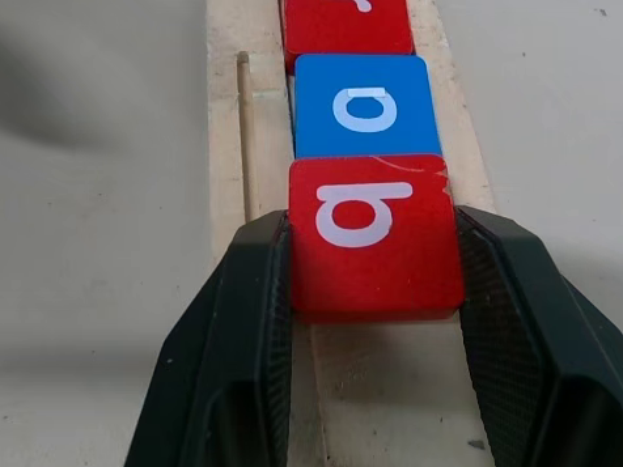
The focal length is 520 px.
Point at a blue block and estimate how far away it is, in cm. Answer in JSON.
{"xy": [360, 103], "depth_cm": 10.6}
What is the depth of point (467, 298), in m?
0.08
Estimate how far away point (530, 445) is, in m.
0.06
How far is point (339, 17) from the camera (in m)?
0.12
